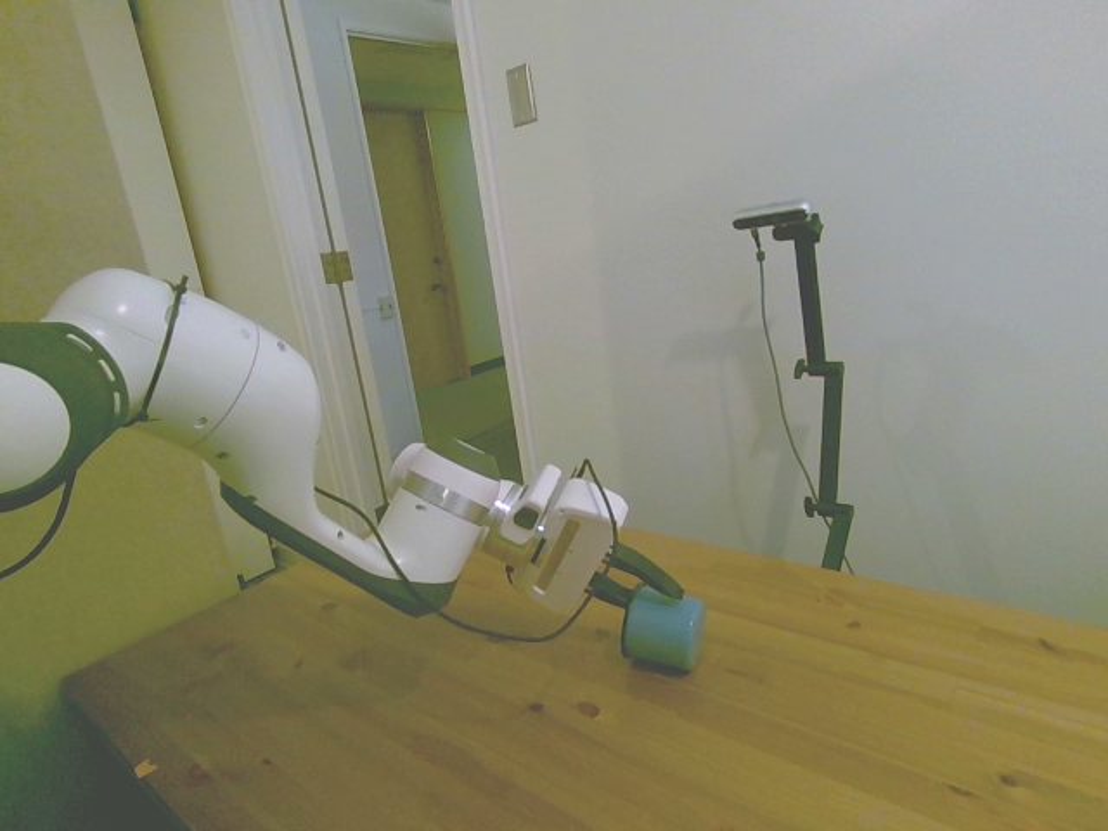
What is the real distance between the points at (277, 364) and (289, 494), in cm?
10.8
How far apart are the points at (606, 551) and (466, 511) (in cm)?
17.3
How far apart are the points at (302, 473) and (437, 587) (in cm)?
18.5
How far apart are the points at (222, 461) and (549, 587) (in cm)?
41.4
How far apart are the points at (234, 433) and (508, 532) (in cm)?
32.3
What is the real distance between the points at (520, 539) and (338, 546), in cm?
20.9
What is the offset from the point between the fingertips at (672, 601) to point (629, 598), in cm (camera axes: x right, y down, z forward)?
-4.8, -0.1, 1.1
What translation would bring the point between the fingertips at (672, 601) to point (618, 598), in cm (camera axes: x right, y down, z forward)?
-6.0, -0.1, 1.1
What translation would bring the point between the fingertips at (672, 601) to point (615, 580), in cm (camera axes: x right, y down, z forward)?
-6.3, -1.8, 2.2
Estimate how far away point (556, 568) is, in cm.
78.1
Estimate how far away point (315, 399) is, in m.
0.544
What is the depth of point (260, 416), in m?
0.505
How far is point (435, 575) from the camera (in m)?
0.655
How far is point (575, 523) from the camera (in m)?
0.730
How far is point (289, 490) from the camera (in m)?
0.548
